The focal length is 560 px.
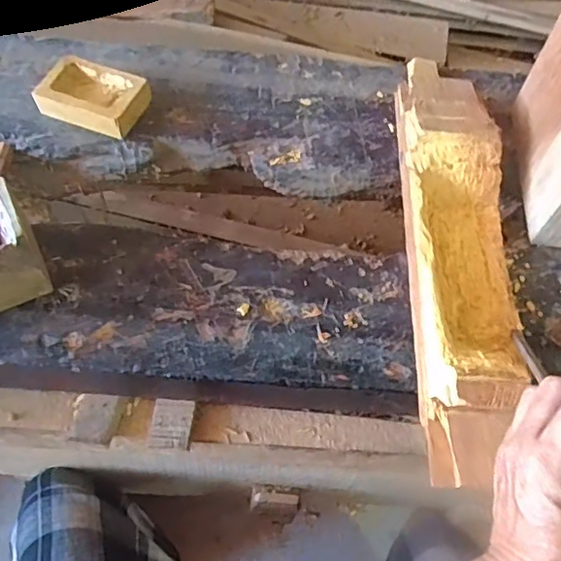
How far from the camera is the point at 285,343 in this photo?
1.501 feet

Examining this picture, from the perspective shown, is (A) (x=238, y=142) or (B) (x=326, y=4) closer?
(A) (x=238, y=142)

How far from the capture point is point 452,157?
52.9 cm

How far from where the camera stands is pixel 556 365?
45.8cm

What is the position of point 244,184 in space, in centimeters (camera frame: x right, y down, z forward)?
(-4.4, -11.6, 67.9)

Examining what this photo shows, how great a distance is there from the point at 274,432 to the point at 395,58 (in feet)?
3.592

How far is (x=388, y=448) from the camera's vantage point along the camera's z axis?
482 mm

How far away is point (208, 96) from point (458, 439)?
0.424 m

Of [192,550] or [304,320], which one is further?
[192,550]

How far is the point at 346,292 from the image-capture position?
1.595ft

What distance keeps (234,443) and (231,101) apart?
354mm

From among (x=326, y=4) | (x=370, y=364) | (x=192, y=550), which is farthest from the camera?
(x=326, y=4)

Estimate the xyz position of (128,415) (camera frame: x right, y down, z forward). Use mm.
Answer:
(-132, 117, 485)

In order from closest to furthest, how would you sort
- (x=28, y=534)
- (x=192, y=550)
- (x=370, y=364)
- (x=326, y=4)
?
(x=370, y=364) < (x=28, y=534) < (x=192, y=550) < (x=326, y=4)

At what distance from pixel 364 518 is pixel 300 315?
693mm

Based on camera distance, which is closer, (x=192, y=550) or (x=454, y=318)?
(x=454, y=318)

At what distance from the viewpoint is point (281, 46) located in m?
1.002

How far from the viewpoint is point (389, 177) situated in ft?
1.885

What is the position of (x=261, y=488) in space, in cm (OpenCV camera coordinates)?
(-2.0, 22.3, 59.9)

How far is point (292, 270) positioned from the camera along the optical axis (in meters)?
0.492

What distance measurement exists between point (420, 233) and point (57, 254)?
31.5cm

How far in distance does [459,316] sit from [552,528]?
0.203 m

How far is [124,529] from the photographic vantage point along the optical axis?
54.1cm
